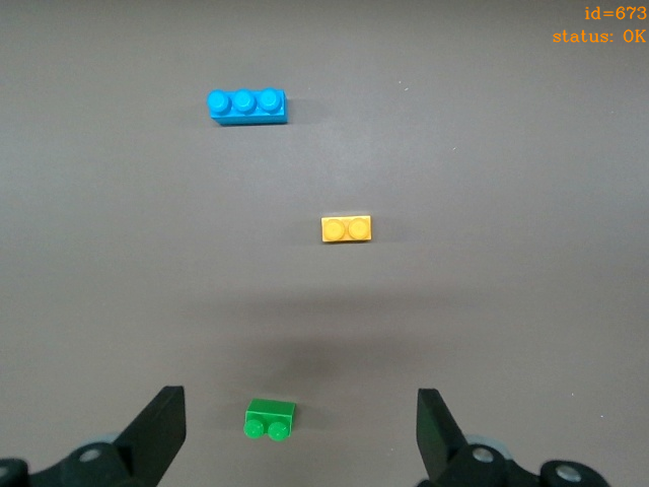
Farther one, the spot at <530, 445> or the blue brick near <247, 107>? the spot at <530, 445>
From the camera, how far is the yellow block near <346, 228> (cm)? 50.3 cm
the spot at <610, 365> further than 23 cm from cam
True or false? true
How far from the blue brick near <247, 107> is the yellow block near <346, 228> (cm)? 19.4 cm
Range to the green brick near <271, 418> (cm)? 52.6 cm
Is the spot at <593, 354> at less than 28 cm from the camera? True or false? false
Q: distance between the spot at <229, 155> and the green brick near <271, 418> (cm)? 35.9 cm
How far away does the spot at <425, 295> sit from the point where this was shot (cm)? 54.6 cm
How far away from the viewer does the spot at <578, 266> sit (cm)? 53.7 cm
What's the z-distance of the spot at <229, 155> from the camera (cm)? 53.4 cm
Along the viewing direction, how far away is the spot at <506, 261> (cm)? 53.9 cm
